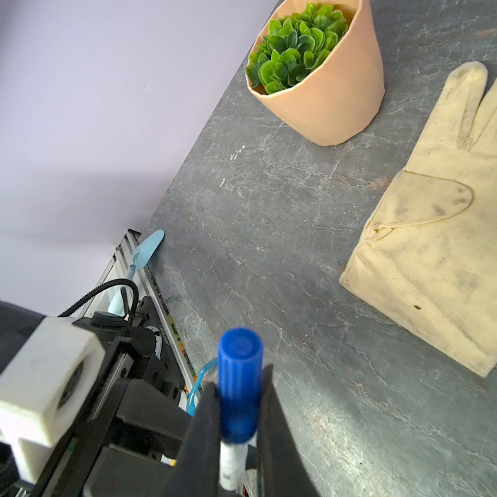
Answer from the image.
1. I'm about to grab the blue cap at (241,347). How wide is it?
Probably around 0.5 inches.
2. Which is at less depth: the glove or the blue cap at (241,347)?
The blue cap is closer to the camera.
3. Distance, the blue cap at (241,347) to the plant pot at (329,106)?
approx 11.1 inches
4. What would a ruler say the blue cap at (241,347) is, lengthwise?
1.4 inches end to end.
